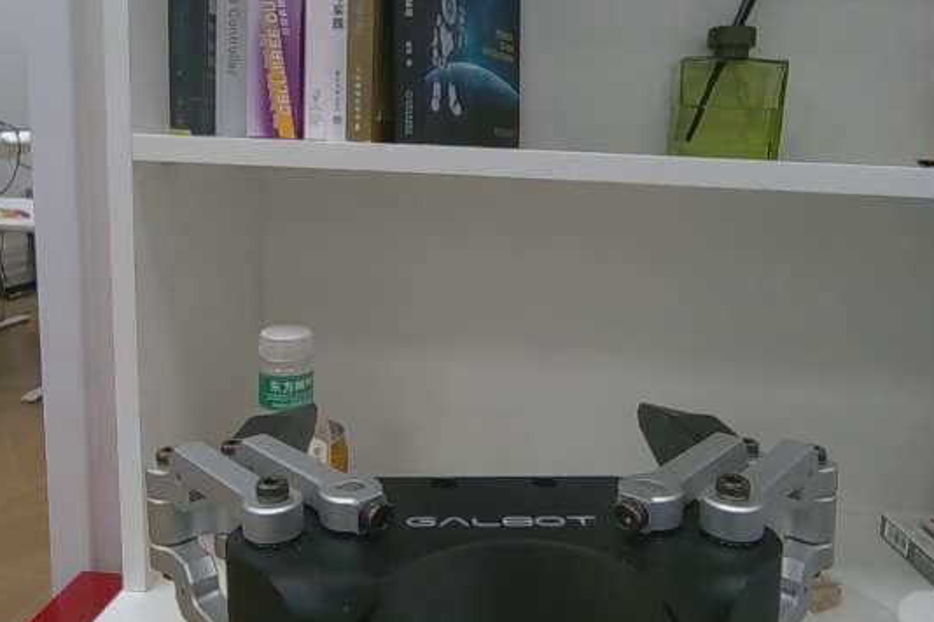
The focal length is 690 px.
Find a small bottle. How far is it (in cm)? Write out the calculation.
Position in the image: (730, 117)
Edges: (675, 86), (785, 98)
Apparent size = √((785 − 675)² + (98 − 86)²) = 111 px
Real size ≈ 9.1 cm
Distance = focal length × real size ÷ apparent size = 690 × 9.1 ÷ 111 = 56.6 cm
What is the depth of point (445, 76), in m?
0.499
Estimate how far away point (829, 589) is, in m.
0.526
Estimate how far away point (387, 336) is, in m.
0.690
